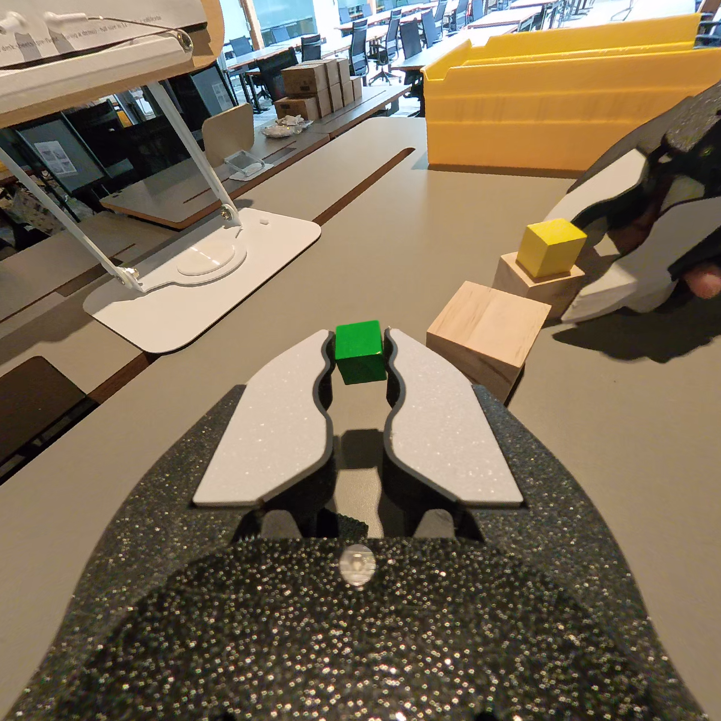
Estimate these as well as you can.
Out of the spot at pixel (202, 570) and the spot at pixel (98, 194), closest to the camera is the spot at pixel (202, 570).
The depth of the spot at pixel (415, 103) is 3.47 m.
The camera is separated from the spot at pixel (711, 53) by 0.26 m.
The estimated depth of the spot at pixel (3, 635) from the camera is 0.14 m.
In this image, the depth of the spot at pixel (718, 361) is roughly 0.19 m.
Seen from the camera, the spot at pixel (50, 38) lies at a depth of 0.22 m.
